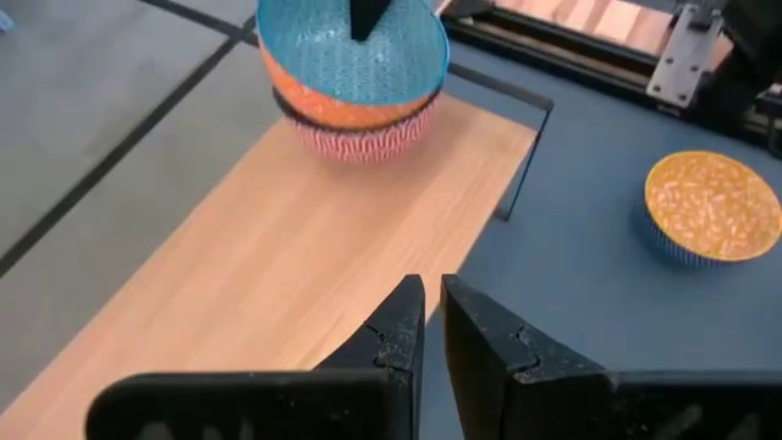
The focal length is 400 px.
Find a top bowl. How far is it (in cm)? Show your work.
Pixel: (384, 71)
Edge pixels: (268, 52), (449, 52)
Size in the image = 449 - 268 = 181 px
True size ~ 12.0 cm
Depth = focal length * true size / size in the image = 400 * 12.0 / 181 = 26.5 cm
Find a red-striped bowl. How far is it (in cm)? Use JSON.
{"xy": [357, 146], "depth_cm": 25.9}
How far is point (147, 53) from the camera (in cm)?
169.5
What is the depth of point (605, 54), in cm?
53.4
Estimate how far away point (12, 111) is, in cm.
155.5
